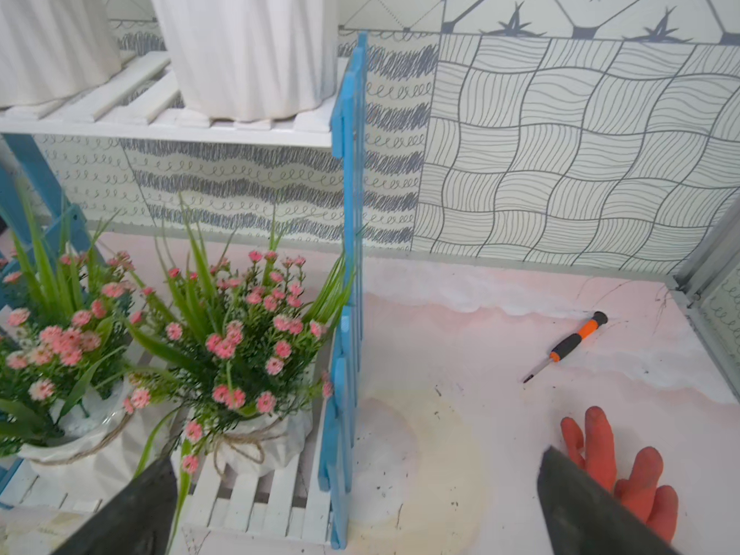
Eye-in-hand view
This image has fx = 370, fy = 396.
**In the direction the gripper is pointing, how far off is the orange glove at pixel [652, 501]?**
12.1 cm.

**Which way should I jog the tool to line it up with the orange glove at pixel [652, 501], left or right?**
Right.

